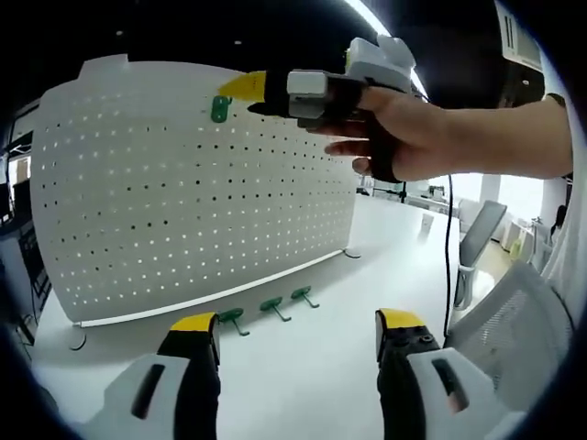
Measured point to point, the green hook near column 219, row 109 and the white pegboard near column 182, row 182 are 11.9 cm apart.
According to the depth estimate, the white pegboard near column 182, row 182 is 23.2 cm from the camera.
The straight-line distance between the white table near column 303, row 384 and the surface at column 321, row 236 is 34.7 cm.
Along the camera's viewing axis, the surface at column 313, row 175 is 40.0 cm out.
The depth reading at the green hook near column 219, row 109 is 23.1 cm.
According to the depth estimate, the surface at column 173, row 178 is 22.0 cm from the camera.
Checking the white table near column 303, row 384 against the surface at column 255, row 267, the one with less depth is the white table near column 303, row 384.
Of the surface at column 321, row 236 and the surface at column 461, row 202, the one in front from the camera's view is the surface at column 321, row 236.
